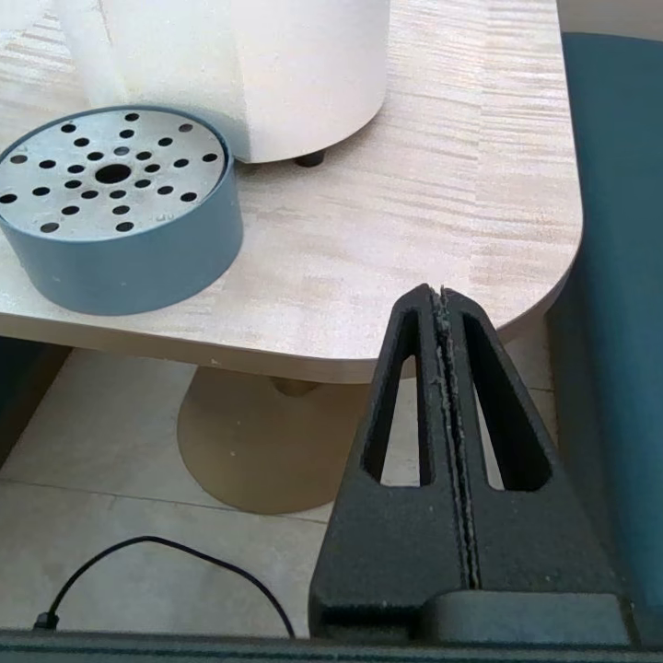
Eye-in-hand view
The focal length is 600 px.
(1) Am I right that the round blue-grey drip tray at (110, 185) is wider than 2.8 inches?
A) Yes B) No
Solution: A)
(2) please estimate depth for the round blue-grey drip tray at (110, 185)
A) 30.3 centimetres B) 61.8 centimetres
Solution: A)
